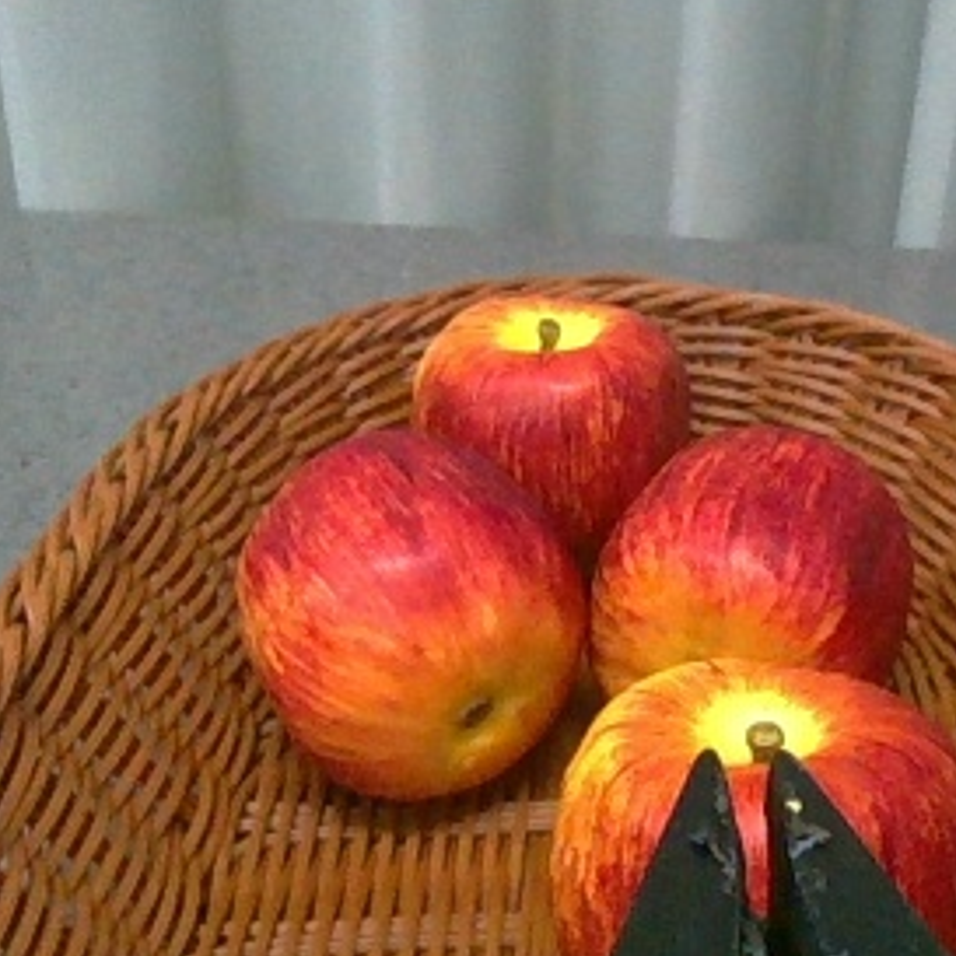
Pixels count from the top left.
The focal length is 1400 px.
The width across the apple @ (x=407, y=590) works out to 73 millimetres.
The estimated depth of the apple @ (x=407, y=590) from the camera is 263 millimetres.
